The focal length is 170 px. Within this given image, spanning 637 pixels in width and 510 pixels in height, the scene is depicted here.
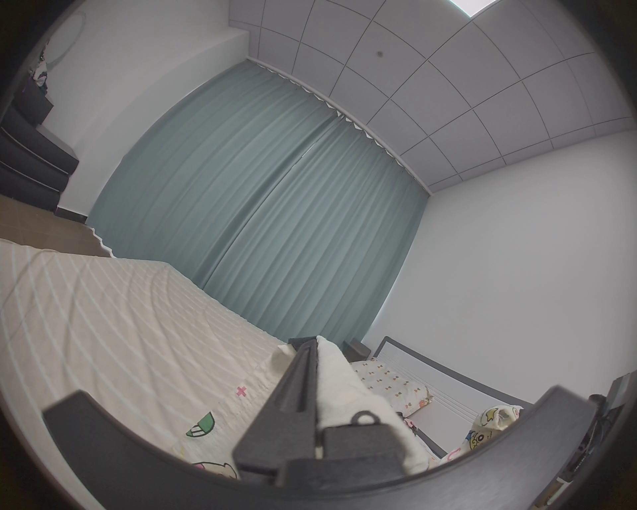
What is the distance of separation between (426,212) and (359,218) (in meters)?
1.101

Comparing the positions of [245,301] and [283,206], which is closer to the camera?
[245,301]

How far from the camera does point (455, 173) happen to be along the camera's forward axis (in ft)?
5.512

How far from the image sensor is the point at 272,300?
150.7cm

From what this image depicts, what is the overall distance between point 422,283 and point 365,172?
139.5 centimetres

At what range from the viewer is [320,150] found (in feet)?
5.644

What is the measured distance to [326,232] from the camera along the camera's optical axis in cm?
170.2

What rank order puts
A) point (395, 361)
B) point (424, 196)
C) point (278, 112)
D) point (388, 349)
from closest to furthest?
point (395, 361)
point (388, 349)
point (278, 112)
point (424, 196)

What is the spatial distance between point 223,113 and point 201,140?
408 mm

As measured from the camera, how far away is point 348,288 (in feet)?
5.779

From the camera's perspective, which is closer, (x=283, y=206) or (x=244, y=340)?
(x=244, y=340)

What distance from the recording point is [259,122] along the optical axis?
1.518 meters

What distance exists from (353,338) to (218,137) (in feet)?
8.396

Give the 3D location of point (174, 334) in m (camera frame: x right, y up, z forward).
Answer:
(-0.562, -0.316, 0.517)

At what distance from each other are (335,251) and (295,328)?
85.2 cm

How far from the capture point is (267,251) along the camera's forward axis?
4.973 ft

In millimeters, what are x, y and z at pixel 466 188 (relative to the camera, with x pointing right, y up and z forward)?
(1813, 804, 1598)

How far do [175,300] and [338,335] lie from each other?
151.0 centimetres

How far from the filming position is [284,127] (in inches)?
63.09

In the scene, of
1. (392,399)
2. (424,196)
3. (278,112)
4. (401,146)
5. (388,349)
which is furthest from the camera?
(424,196)

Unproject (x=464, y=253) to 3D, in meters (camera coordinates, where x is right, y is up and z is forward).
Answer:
(1.318, 0.004, 1.249)

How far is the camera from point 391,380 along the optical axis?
991 millimetres

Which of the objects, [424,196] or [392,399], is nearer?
[392,399]
